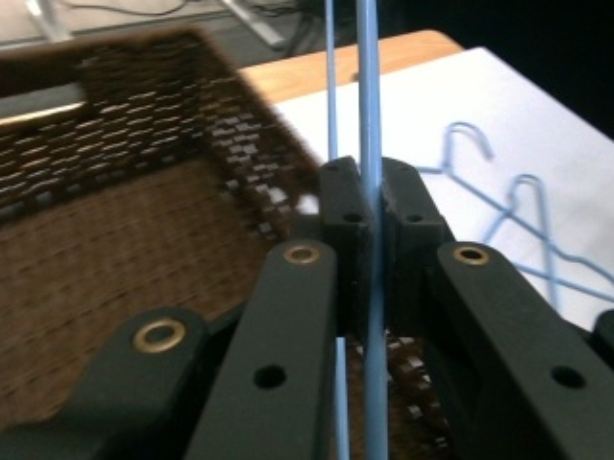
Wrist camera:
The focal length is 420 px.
If I'm looking through this camera, how far away is the point at 68,186? No need to be exact. 34 cm
Which is nearer to the camera, would you say: the point at 455,163 or the point at 160,183? the point at 160,183
How far away does the point at 593,380 sit from the point where this was shot? No need to be exact. 5 cm
